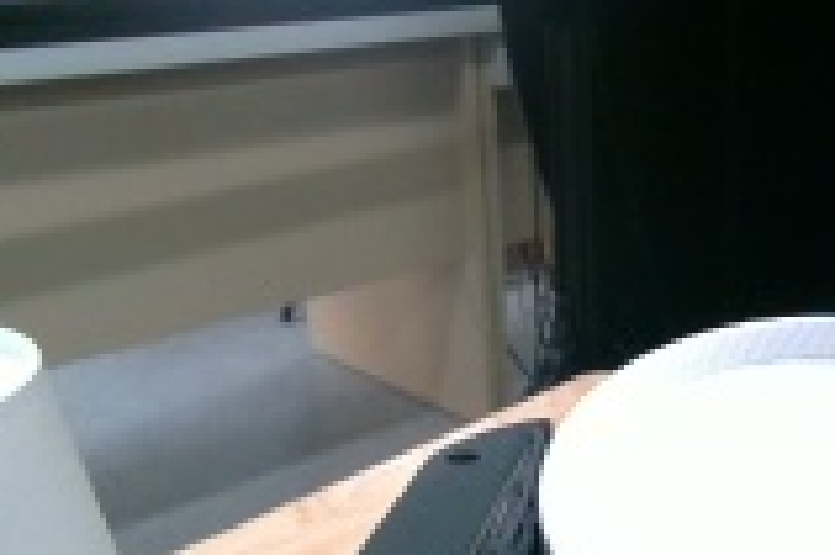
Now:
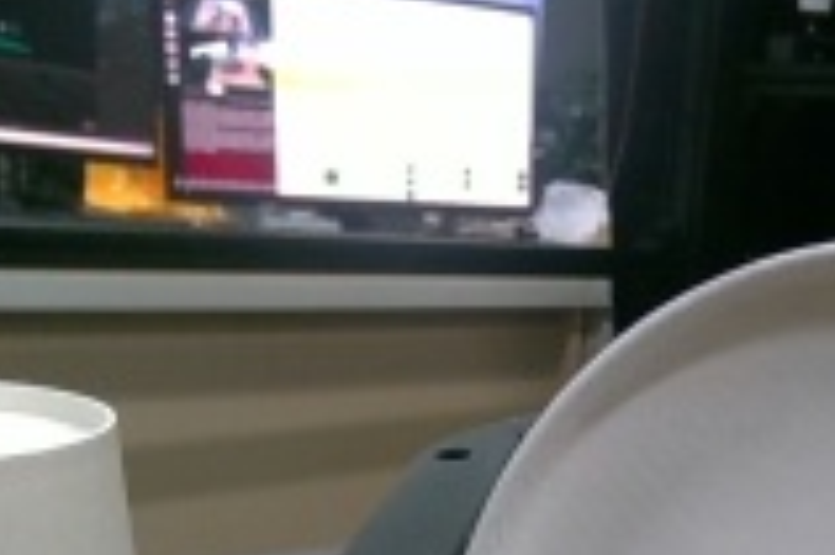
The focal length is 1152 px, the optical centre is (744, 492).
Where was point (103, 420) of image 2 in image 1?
[27, 351]
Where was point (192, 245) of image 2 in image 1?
[43, 14]
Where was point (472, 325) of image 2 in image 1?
[359, 65]
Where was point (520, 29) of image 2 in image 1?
out of view
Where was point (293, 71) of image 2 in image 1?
out of view
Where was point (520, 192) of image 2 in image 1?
out of view
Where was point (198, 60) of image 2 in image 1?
out of view
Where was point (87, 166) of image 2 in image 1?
out of view
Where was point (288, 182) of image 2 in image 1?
out of view
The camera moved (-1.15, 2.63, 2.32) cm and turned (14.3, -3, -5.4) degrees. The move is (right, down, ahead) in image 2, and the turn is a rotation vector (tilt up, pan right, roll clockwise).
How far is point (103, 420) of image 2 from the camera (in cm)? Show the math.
Same point in image 1: (27, 351)
Lens distortion: small
Without the rotation = (27, 351) rotated by (-14.3, 3, 5.4) degrees = (115, 578)
Parallax in y = 578 - 420 = 158 px
Pixels from centre = 578 - 492 = 86 px
Depth = (focal length × move down - pixels from centre × move ahead) / parallax = (1152 × 2.63 - 86 × 2.32) / 158 = (3029.76 - 199.52) / 158 = 2830.24 / 158 = 17.9 cm
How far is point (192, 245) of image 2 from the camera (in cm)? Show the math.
Same point in image 1: (43, 14)
Lens distortion: too large to triangulate
Estimated depth ≈ 109.6 cm
